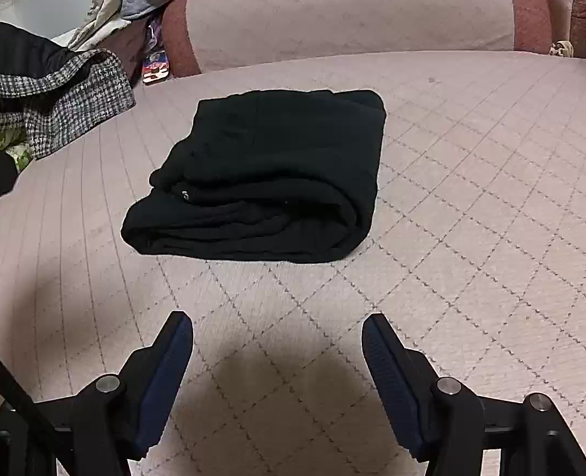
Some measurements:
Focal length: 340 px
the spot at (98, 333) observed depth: 0.212 m
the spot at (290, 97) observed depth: 0.283 m
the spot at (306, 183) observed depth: 0.202 m
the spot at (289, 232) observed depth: 0.228 m
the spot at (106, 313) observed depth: 0.225 m
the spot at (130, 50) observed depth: 0.567 m
